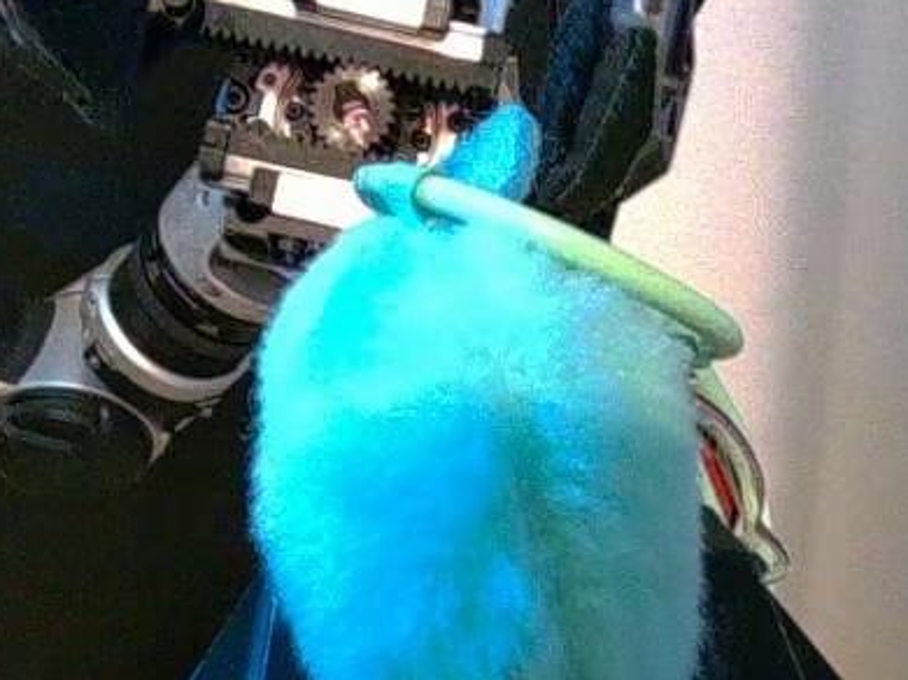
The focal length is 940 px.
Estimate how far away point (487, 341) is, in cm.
6.8
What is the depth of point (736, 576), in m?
0.081
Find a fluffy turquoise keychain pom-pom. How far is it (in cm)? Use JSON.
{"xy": [469, 618], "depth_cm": 6.3}
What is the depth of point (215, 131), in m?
0.150
